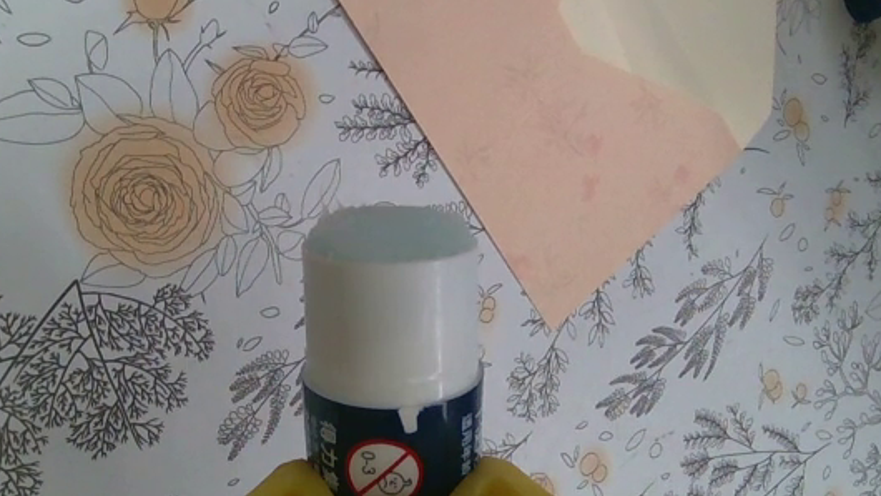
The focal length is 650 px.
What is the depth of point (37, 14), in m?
0.164
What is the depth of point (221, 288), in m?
0.182
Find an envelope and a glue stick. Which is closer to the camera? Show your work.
Envelope: pixel (575, 137), depth ≈ 22.8 cm
Glue stick: pixel (391, 270), depth ≈ 7.5 cm
Compare the depths: 7.5 < 22.8
Answer: glue stick
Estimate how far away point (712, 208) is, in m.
0.259
